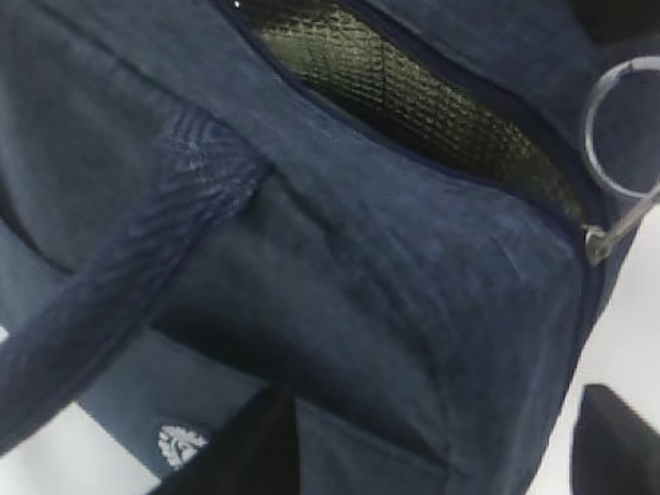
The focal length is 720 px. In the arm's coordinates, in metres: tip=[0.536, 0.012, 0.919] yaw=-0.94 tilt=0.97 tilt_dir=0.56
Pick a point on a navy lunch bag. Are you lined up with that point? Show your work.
Navy lunch bag: at (381, 272)
Where the gripper would land, going straight down: (418, 493)
Gap right in the image ~ -0.011 m
Gap up in the image ~ 0.018 m
Image right, in the arm's axes = (cos(yaw), sin(yaw)) = (cos(-0.94), sin(-0.94)) = (0.590, -0.808)
Image up, in the arm's axes = (-sin(yaw), cos(yaw)) = (0.808, 0.590)
Move = gap right * image right + gap up * image up = -0.011 * (0.590, -0.808) + 0.018 * (0.808, 0.590) = (0.008, 0.020) m
New position = tip + move = (0.536, 0.012) + (0.008, 0.020) = (0.544, 0.032) m
Distance to move = sqrt(0.008**2 + 0.020**2) = 0.022 m
Lined up (within 0.02 m)? 0.022 >= 0.02, so no
